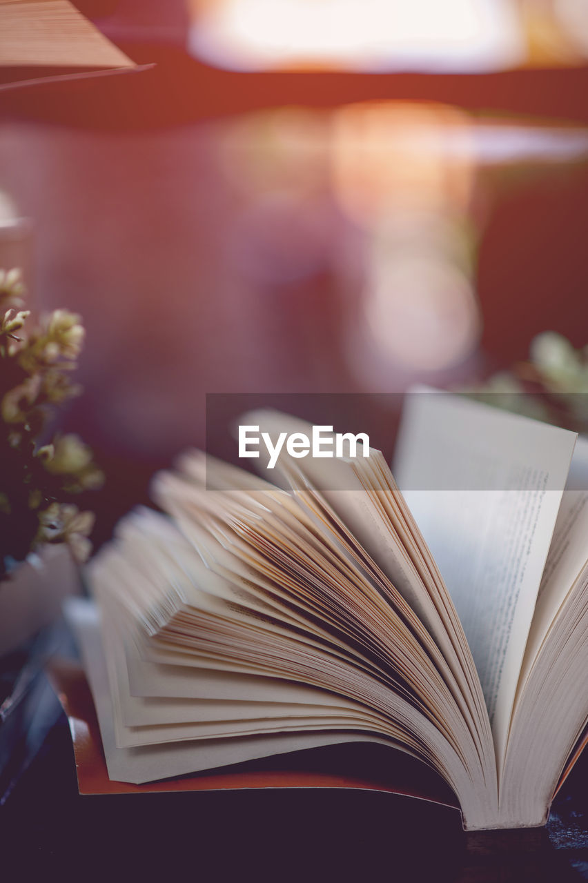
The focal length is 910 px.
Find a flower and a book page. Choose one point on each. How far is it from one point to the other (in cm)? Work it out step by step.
Flower: at (67, 528), depth: about 32.8 cm
Book page: at (484, 523), depth: about 33.0 cm
Difference in the image plane: about 15.1 cm
Depth difference = 33.0 - 32.8 = 0.2 cm
Total distance = sqrt(difference in the image plane^2 + depth difference^2) = sqrt(15.1^2 + 0.2^2) = 15.1 cm
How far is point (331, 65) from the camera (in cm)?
49.0
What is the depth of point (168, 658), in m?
0.286
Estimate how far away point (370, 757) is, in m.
0.301
